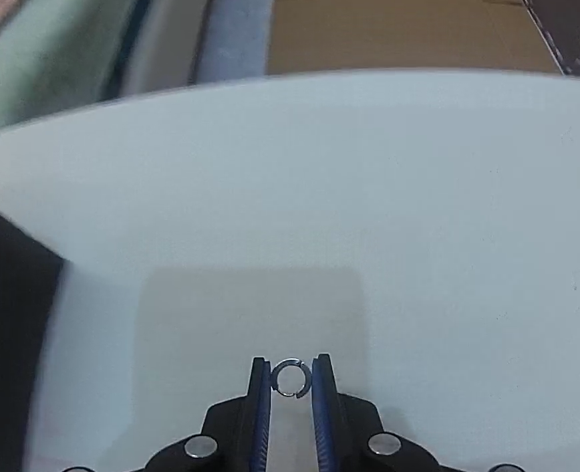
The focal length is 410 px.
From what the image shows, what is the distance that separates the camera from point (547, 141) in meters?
0.180

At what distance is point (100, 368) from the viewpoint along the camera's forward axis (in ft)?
0.533

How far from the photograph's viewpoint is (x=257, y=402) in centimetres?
9.3

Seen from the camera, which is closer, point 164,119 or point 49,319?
point 49,319

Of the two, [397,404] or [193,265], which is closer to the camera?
[397,404]

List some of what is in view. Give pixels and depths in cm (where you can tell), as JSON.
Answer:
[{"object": "small silver ring", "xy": [292, 377]}, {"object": "table", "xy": [422, 205], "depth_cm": 17.5}]

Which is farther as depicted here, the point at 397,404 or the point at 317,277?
the point at 317,277

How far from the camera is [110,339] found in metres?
0.167

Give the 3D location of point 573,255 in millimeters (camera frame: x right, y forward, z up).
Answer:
(130, 155, -7)

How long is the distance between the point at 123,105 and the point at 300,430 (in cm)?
20.1

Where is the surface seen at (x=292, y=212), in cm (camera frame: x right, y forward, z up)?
(0.1, 18.2, 1.0)

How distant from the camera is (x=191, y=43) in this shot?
721 millimetres

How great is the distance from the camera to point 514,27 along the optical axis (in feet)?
2.749

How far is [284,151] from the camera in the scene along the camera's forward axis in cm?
19.5

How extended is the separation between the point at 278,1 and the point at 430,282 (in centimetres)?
102.3

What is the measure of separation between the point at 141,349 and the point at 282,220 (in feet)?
0.276

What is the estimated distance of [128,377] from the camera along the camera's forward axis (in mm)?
160

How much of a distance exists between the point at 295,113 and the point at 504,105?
113 millimetres
